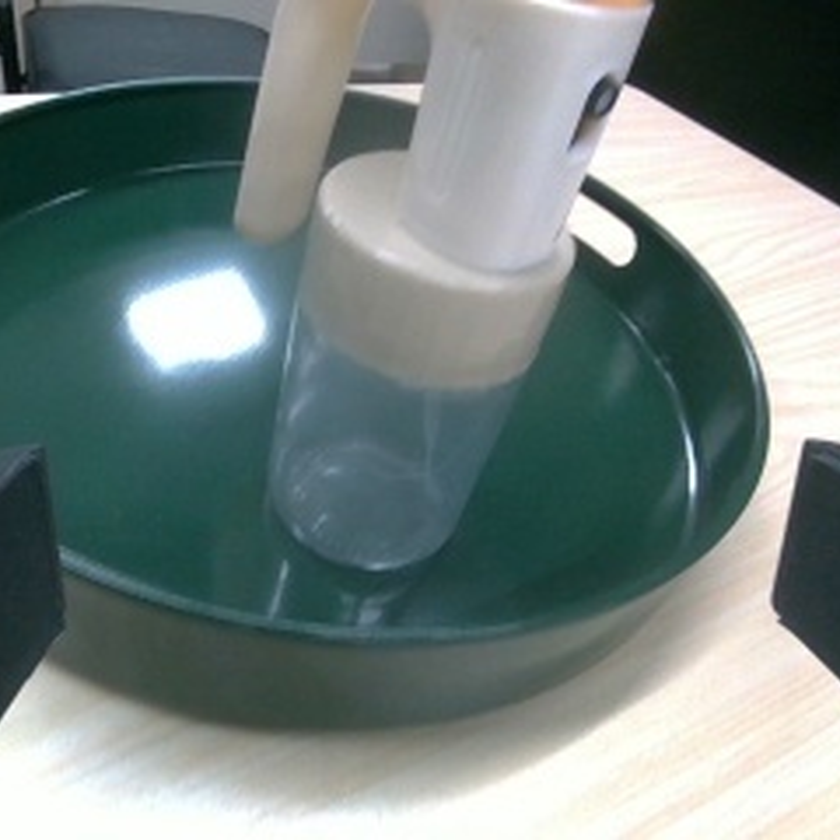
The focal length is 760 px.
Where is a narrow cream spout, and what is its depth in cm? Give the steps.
Location: (330, 43)
Edges: (257, 104), (331, 126)
Apparent span = sqrt((331 - 257)^2 + (126 - 104)^2) = 77 px
Actual span: about 2.0 cm
Distance = focal length * actual span / apparent span = 760 * 2.0 / 77 = 19.7 cm
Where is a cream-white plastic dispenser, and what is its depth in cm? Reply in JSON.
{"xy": [439, 260], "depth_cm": 15.8}
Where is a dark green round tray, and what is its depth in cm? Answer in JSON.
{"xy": [61, 313], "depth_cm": 29.2}
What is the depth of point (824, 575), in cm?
8.5
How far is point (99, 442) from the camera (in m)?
0.249
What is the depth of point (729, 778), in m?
0.203
